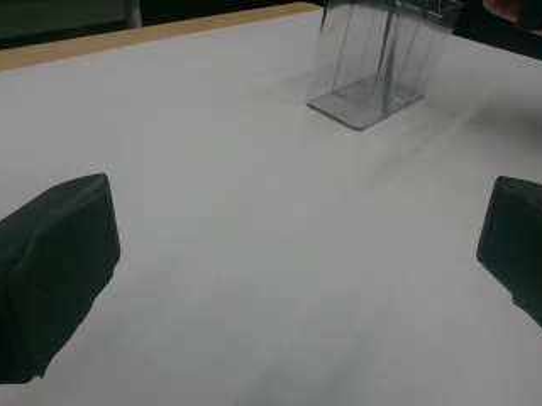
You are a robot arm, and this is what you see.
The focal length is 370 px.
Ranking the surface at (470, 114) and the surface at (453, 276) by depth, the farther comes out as the surface at (470, 114).
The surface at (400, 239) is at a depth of 212mm.
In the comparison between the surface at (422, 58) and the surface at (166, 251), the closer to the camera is the surface at (166, 251).
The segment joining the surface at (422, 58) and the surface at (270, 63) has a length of 156mm.
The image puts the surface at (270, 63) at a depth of 393mm.
